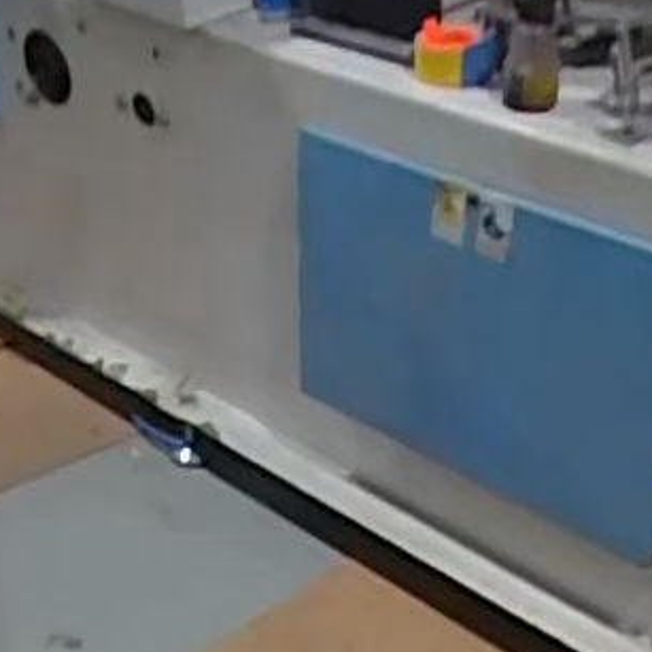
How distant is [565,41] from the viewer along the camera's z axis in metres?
1.540

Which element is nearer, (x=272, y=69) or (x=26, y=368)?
(x=272, y=69)

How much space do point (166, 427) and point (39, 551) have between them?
35.0cm

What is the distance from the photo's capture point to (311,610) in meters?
1.741

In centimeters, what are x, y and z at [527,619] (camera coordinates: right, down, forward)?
(26.8, 38.9, 169.6)

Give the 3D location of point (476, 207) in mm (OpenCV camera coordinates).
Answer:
(178, -140, 1541)

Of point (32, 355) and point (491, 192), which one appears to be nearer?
point (491, 192)

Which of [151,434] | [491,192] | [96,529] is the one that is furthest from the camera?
[151,434]

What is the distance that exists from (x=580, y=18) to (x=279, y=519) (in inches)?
33.76

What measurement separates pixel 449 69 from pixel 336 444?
618 mm

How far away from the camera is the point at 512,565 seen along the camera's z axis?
1.747 meters

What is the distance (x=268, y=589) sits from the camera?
190.3 centimetres

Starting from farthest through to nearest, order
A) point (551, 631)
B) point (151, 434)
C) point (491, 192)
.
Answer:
point (151, 434), point (551, 631), point (491, 192)

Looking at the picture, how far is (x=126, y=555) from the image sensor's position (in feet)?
6.257

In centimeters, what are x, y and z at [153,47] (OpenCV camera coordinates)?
(-23.7, -38.1, 180.0)

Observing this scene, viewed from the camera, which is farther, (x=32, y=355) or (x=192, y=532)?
(x=32, y=355)

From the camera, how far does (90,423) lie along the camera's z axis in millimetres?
2195

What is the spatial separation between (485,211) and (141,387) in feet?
2.748

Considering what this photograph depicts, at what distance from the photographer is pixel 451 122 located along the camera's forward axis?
153.1cm

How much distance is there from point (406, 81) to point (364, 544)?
2.225 feet

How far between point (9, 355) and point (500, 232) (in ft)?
3.725

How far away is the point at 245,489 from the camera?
201.0 cm

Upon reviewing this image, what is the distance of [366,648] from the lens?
1706 mm
